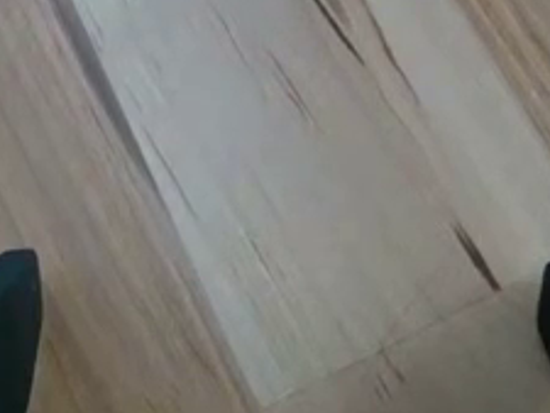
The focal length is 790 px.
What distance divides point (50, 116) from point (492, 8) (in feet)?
0.243

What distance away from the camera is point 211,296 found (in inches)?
4.73

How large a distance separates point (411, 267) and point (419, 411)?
2.1 cm

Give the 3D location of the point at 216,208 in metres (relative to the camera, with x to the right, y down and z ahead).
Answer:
(-0.009, 0.000, 0.123)

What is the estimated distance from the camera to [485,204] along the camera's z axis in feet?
0.399

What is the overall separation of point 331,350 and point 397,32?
0.052 m

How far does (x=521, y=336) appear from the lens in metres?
0.117

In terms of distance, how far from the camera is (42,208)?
124mm

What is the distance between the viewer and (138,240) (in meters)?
0.123

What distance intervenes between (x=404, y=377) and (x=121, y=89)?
0.063m

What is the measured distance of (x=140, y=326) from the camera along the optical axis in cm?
12.0

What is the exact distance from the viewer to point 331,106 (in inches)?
4.96

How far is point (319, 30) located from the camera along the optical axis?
12.9 centimetres

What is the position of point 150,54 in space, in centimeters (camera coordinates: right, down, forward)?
(-2.1, -2.5, 12.9)

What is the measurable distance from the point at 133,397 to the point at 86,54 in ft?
0.183

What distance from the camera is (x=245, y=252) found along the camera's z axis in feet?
0.398

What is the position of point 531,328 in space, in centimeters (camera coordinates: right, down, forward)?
(3.7, 1.7, 11.8)

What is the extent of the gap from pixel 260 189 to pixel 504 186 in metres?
0.037
